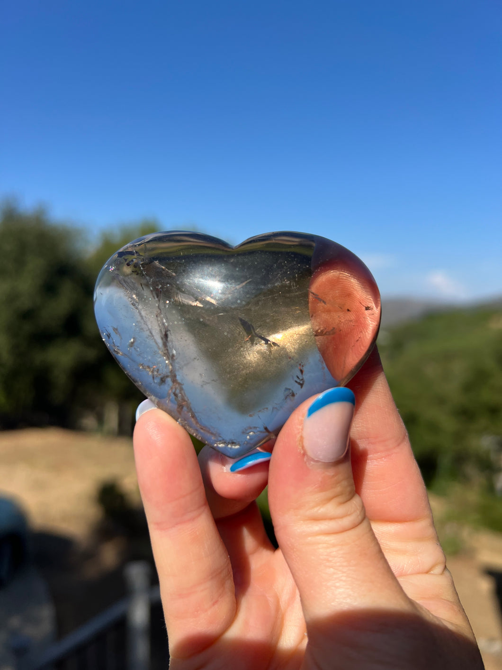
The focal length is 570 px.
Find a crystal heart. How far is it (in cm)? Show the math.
Pixel: (235, 326)
Edges: (98, 324), (377, 328)
Apparent size = sqrt((377 - 98)**2 + (328 - 324)**2) = 279 px
True size ~ 6.7 cm
Depth = focal length * true size / apparent size = 570 * 6.7 / 279 = 13.7 cm
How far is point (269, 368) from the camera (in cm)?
13.3
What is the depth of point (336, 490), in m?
0.130
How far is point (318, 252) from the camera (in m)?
0.138
